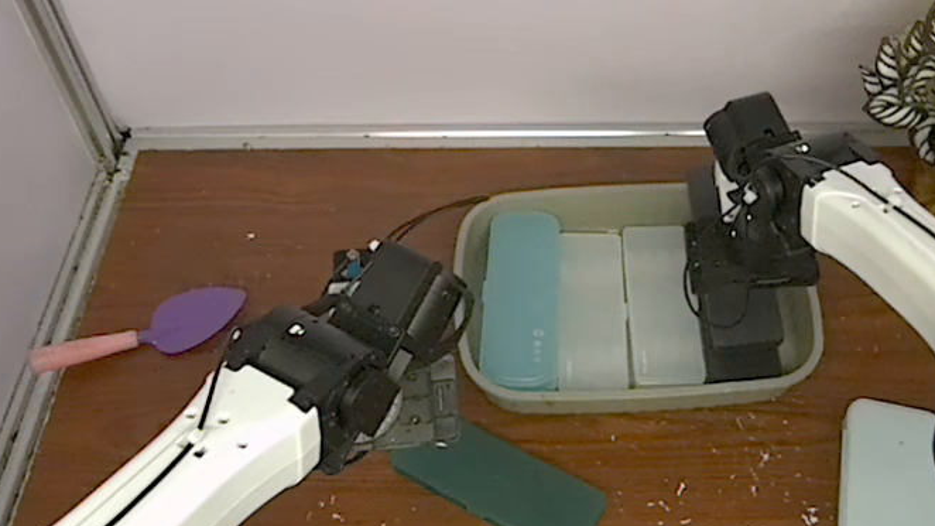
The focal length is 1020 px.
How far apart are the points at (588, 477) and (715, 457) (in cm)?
12.4
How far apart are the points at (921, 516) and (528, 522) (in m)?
0.35
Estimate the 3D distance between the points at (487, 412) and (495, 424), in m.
0.01
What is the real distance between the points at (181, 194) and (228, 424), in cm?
74.3
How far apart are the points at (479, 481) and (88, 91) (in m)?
0.66
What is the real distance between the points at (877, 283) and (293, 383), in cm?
39.0
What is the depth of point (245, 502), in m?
0.53
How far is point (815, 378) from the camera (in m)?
0.97
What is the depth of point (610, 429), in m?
0.99
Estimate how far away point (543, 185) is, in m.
1.15
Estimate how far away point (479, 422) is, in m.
0.98
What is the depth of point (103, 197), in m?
1.25
